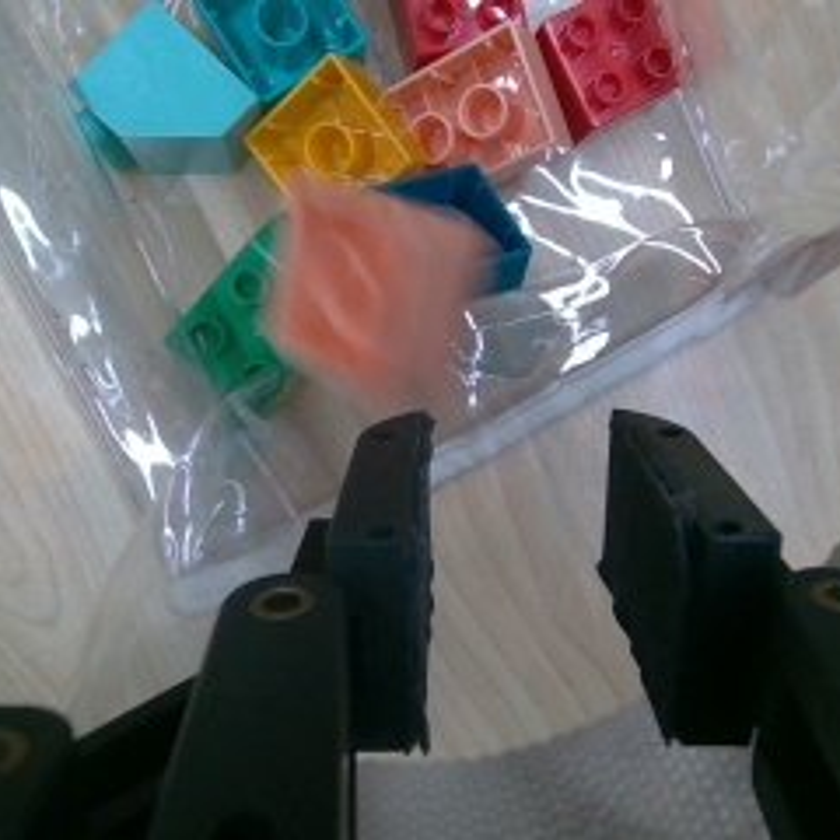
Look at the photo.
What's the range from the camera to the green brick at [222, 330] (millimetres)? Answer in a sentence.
The camera is separated from the green brick at [222, 330] by 187 mm.
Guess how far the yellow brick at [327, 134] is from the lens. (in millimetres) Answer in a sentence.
Looking through the camera, the yellow brick at [327, 134] is about 186 mm away.
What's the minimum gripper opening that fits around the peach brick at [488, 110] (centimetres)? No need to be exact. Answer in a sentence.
The breadth of the peach brick at [488, 110] is about 4 cm.
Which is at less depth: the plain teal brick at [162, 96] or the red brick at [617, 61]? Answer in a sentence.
For the plain teal brick at [162, 96] versus the red brick at [617, 61], closer to the camera is the plain teal brick.
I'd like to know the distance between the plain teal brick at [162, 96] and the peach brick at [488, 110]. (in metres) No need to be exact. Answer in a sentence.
A string stretched from the plain teal brick at [162, 96] to the peach brick at [488, 110] would measure 0.08 m.
